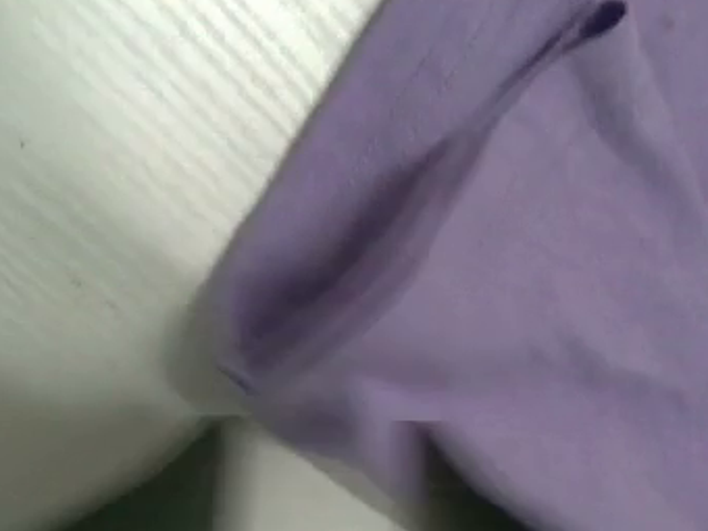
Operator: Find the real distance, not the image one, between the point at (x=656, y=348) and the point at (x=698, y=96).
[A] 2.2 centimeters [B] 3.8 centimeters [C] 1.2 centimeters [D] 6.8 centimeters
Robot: D
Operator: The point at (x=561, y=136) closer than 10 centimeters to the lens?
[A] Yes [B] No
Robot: B
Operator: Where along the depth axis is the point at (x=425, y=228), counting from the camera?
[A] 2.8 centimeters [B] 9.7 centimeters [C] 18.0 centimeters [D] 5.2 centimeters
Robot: C
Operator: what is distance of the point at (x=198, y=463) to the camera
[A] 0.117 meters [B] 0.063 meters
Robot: A
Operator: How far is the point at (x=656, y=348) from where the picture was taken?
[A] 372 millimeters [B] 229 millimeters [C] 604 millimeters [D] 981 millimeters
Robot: B
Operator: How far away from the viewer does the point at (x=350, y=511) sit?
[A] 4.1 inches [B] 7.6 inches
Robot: B
